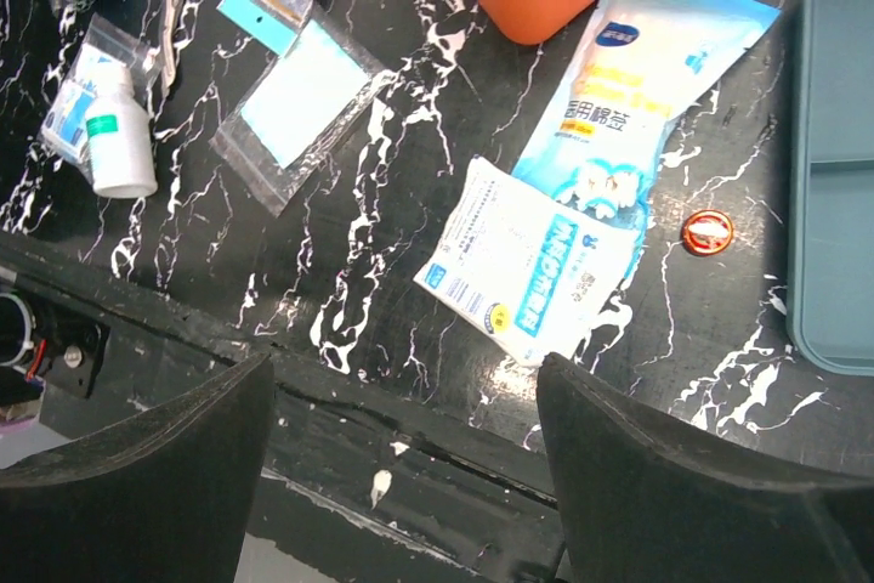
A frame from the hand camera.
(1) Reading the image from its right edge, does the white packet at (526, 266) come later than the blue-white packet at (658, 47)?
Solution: yes
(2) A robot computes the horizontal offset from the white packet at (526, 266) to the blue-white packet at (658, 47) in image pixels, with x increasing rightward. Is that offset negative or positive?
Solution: positive
